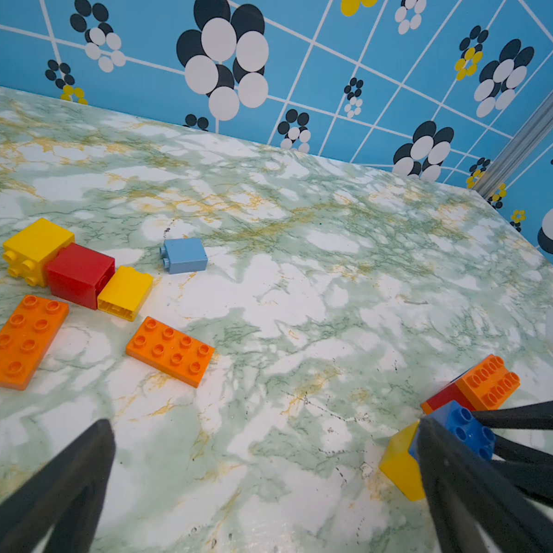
Work out how far left or right the red plastic cube at <79, 275> is from the claw. Report lengths in millimeters. My estimate is 145 millimetres left.
Going 290 millimetres along the direction the fingers point: short of the red plastic cube at <79, 275> still? nope
How deep is the yellow brick at <37, 249> relative to the fingertips, in the gripper's pointing direction? Report lengths in millimeters. 166 millimetres ahead.
In 3D, how far are the fingertips from the pale blue brick at <185, 256>? Report lengths in millimeters. 242 millimetres, roughly.
How far are the gripper fingertips from the orange studded block at <488, 383>? Report lengths in millimeters. The orange studded block at <488, 383> is 278 millimetres away.
